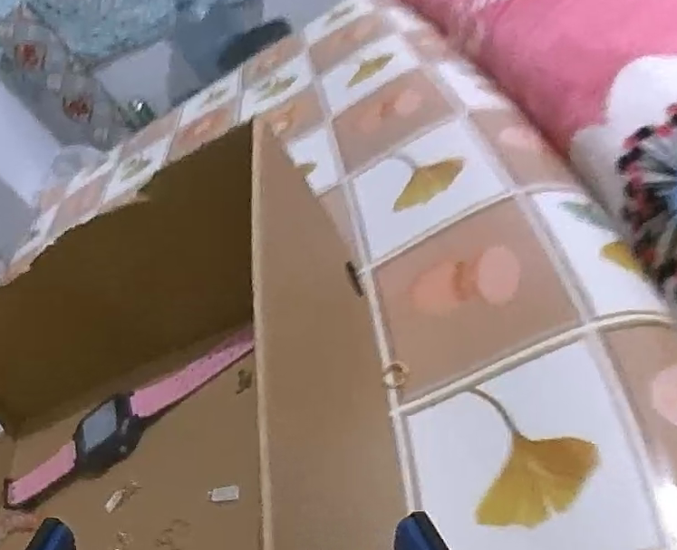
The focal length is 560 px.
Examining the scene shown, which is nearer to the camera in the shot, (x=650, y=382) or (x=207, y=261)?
(x=650, y=382)

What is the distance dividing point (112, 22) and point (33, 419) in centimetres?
203.2

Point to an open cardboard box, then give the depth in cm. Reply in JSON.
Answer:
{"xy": [314, 428], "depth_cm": 15.3}

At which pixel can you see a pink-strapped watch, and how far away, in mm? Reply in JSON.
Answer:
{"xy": [114, 432], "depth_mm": 296}

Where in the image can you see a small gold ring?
(395,376)

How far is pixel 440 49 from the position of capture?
18.74 inches

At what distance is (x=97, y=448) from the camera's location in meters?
0.295

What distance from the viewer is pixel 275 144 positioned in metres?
0.253

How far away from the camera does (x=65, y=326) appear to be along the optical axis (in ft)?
1.053

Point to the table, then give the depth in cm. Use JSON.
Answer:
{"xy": [540, 446], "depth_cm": 20.1}

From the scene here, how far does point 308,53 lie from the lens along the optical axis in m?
0.604

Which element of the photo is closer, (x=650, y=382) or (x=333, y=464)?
(x=333, y=464)

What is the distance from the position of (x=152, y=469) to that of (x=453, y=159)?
0.259 m

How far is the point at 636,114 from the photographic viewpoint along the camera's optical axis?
0.276 metres

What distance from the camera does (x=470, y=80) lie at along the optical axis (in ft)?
1.357

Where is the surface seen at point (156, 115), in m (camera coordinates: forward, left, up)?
(2.173, 0.721, 0.687)

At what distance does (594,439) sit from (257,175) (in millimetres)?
161

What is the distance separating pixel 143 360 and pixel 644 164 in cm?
32.7

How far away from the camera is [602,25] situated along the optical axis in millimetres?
338

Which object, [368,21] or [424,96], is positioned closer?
[424,96]

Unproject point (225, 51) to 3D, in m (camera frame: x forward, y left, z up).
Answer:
(1.926, 0.380, 0.844)
